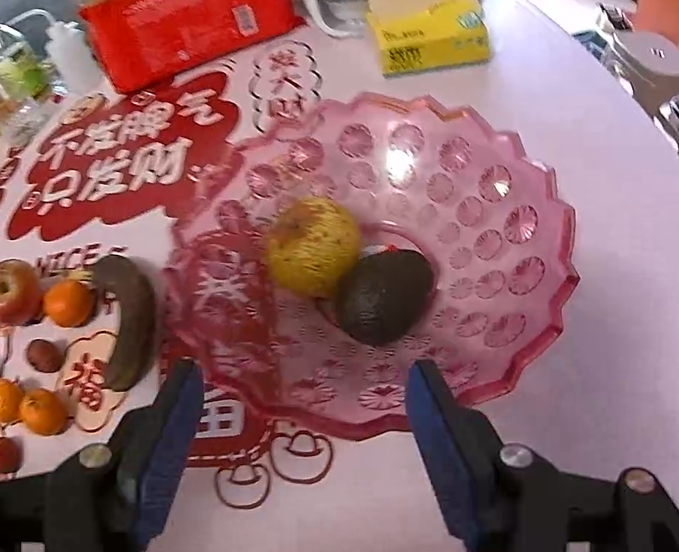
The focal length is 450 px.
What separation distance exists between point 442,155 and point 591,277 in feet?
0.51

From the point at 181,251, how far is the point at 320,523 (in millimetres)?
201

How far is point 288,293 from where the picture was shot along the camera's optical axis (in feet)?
1.09

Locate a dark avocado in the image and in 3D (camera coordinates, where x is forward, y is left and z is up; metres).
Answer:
(383,295), at (0.272, -0.027, -0.012)

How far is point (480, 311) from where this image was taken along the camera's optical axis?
0.28 metres

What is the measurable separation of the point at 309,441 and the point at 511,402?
0.445ft

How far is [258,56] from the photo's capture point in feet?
1.81

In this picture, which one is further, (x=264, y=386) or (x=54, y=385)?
(x=54, y=385)

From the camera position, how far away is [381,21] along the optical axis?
1.485ft

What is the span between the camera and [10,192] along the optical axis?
0.49 meters

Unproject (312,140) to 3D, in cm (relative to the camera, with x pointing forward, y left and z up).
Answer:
(36.0, 2.2, 11.2)

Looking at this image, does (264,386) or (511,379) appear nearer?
(511,379)

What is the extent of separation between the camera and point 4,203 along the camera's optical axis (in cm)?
47.4

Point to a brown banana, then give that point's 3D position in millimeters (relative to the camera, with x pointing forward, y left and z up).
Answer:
(131,319), at (315, 158, -35)

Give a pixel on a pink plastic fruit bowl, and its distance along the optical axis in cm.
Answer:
(508, 217), 30.3 cm

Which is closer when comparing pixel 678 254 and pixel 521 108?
pixel 678 254

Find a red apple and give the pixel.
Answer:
(10, 290)

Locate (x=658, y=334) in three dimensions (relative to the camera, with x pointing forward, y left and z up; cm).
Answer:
(27.5, -24.4, -4.7)

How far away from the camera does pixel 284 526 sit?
0.25 m

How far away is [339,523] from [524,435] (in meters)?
0.13

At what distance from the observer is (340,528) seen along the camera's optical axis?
0.24 metres

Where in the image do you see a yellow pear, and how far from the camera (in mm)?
(314, 246), 289 mm
